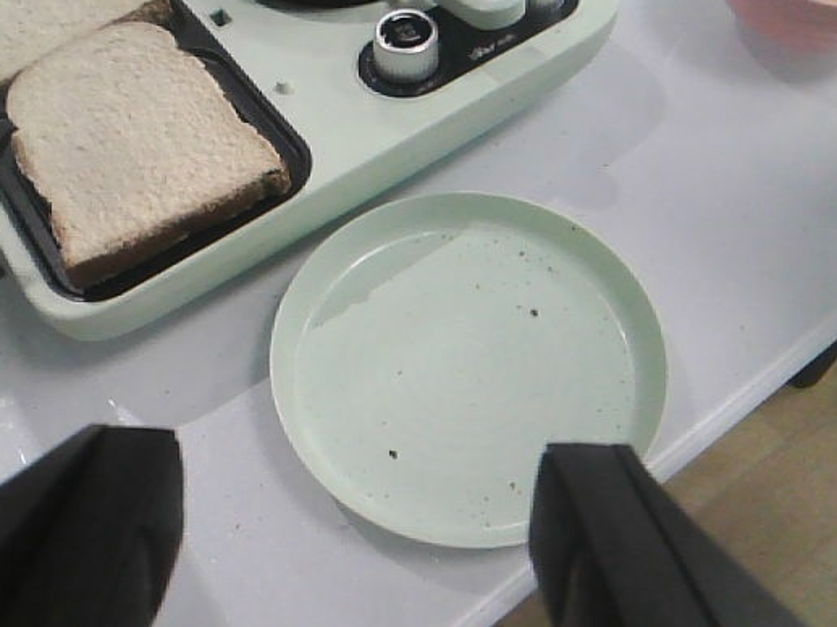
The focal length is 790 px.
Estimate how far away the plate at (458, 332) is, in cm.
39.1
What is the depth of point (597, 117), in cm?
46.8
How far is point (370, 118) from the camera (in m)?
0.398
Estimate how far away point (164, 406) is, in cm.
38.9
